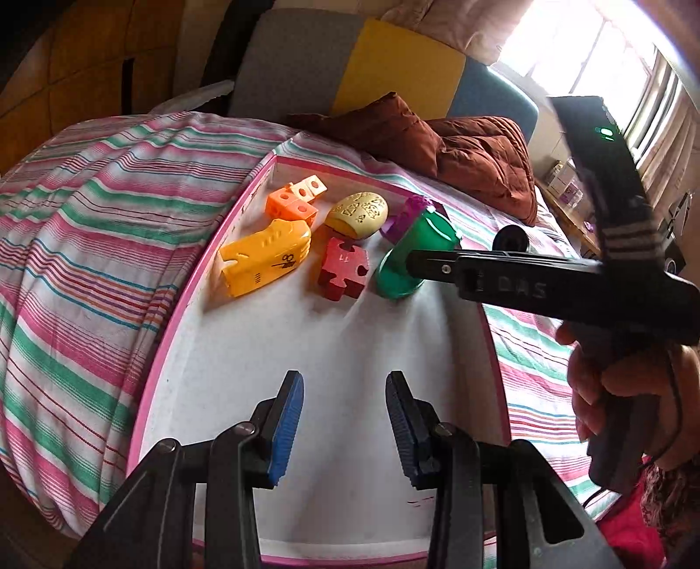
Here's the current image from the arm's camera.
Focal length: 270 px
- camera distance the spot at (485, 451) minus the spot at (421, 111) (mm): -648
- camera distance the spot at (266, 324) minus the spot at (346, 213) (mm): -46
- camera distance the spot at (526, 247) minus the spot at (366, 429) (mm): 135
